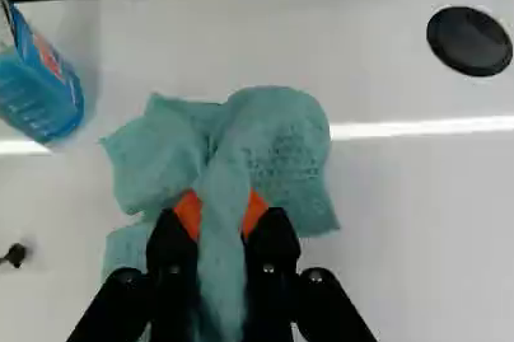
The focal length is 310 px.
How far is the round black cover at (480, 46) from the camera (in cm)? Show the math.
Actual size ≈ 9.1 cm
Edges: (429, 21), (509, 61)
Size in the image = √((509 − 429)² + (61 − 21)²) = 89 px
Depth = focal length × actual size ÷ size in the image = 310 × 9.1 ÷ 89 = 31.7 cm
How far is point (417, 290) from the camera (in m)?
0.251
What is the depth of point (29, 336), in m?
0.245
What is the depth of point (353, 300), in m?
0.250
